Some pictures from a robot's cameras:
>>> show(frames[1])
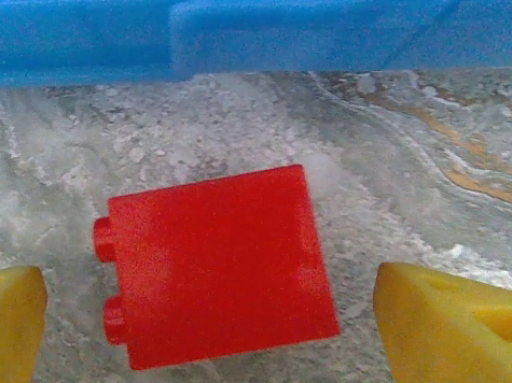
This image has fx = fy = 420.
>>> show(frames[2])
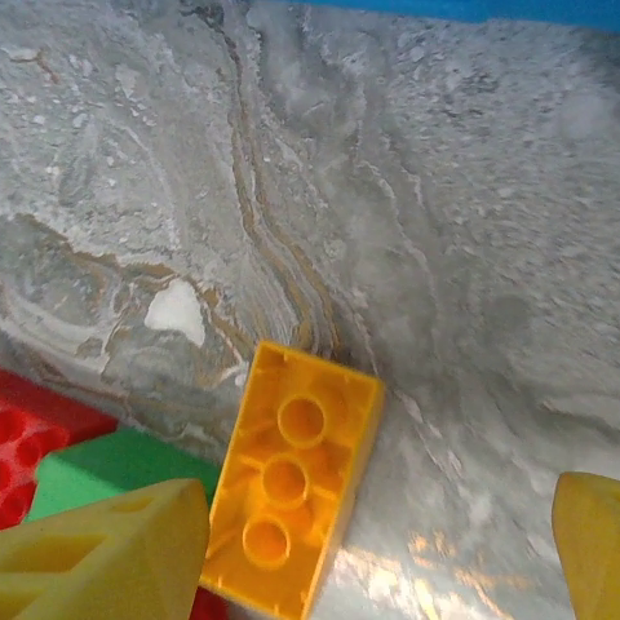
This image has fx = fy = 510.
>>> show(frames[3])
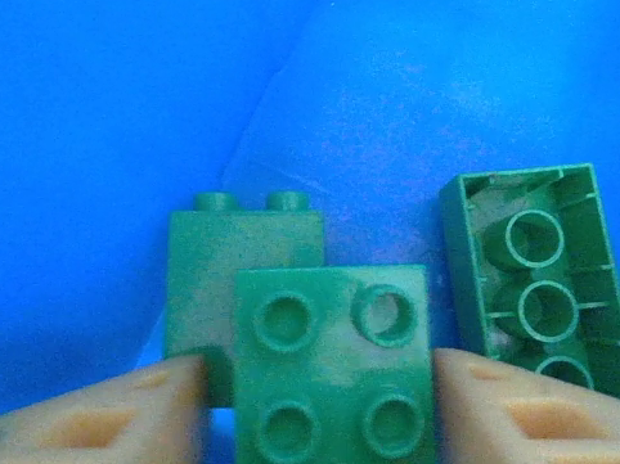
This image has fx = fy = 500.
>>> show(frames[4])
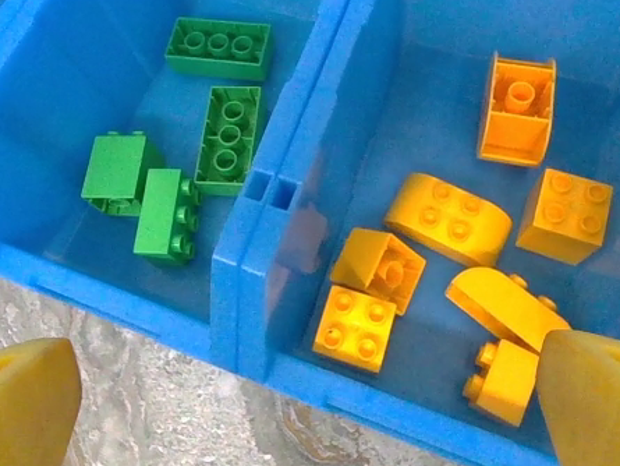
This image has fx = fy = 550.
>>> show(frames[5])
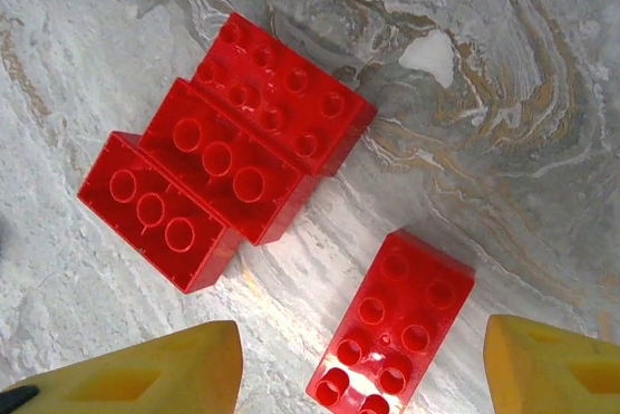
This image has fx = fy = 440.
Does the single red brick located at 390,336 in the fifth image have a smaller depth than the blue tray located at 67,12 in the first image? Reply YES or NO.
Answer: NO
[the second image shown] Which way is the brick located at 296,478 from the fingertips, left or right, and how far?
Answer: left 2cm
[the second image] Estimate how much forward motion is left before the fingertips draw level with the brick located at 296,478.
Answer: around 3cm
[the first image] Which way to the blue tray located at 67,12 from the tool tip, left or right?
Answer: left
